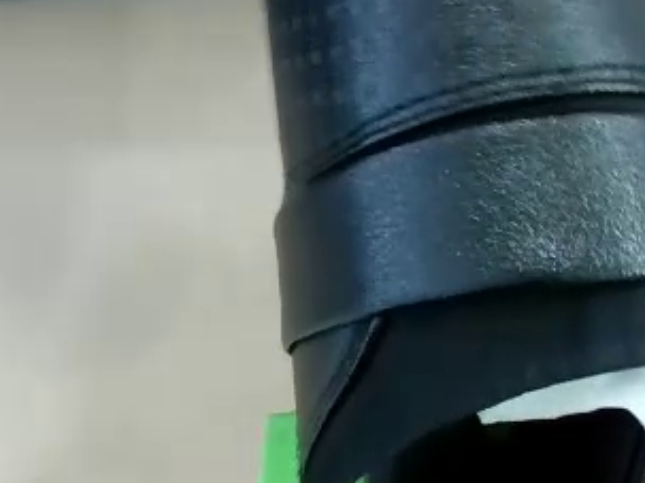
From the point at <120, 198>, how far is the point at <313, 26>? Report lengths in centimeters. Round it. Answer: 25
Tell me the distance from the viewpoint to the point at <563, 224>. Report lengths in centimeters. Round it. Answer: 10
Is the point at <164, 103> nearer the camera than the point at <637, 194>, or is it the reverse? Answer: point at <637, 194>
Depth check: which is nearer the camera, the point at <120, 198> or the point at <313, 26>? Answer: point at <313, 26>
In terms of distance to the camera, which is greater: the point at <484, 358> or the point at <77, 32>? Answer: point at <77, 32>
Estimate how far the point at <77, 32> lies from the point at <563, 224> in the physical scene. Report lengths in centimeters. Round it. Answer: 29
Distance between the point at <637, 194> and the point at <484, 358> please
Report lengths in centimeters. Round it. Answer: 3
